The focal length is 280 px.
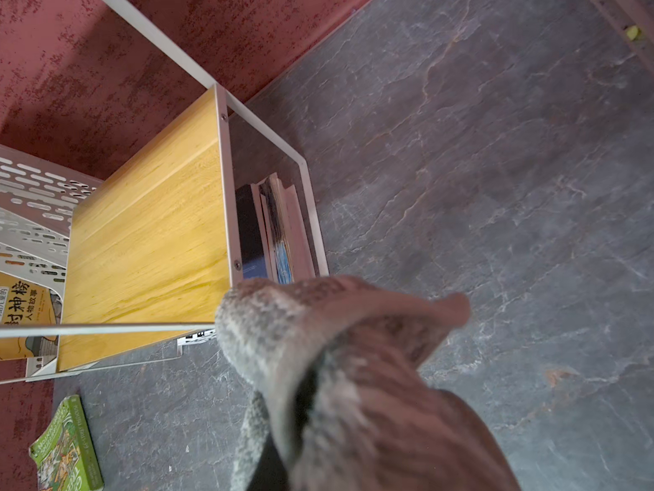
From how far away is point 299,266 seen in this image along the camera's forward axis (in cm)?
32.6

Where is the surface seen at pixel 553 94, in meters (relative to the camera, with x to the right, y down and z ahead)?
(0.202, -0.127, 0.270)

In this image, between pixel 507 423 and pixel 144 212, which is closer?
pixel 507 423

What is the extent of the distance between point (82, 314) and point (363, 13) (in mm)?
500

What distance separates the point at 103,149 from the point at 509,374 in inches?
27.76

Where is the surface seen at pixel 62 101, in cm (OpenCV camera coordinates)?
(-42.5, -21.5, 41.1)

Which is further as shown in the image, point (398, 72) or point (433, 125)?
point (398, 72)

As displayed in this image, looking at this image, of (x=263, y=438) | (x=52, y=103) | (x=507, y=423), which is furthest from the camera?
(x=52, y=103)

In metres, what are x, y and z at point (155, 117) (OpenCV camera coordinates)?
(-0.315, -0.219, 0.486)

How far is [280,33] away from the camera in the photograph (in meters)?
0.42

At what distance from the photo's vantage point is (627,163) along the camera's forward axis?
0.24m

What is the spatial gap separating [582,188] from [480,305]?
0.12 metres

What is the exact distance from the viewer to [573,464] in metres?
0.22

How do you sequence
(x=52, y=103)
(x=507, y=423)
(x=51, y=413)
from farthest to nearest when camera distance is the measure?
(x=51, y=413) > (x=52, y=103) > (x=507, y=423)

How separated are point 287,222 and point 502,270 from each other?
0.22m

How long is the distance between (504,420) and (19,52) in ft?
2.23

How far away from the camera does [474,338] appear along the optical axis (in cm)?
26.5

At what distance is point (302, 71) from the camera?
1.386ft

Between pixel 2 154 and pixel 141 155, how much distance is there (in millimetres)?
283

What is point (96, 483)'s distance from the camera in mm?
472

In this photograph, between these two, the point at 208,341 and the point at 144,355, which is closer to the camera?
the point at 208,341

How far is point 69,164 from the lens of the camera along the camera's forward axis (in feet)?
1.71

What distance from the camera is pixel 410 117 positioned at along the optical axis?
0.33m
